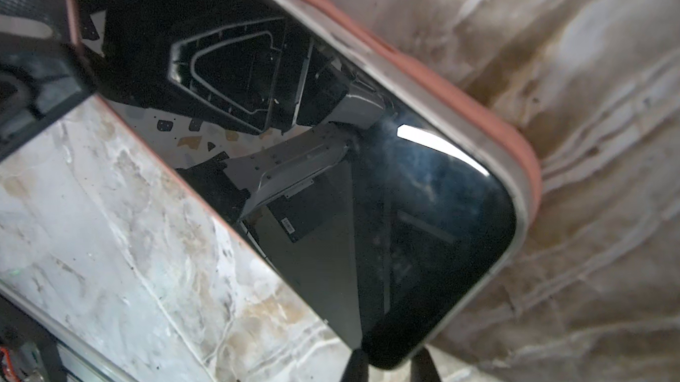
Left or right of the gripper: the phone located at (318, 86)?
left
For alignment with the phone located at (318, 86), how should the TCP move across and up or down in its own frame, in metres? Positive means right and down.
-0.016, -0.069
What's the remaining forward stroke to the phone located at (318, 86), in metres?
0.019
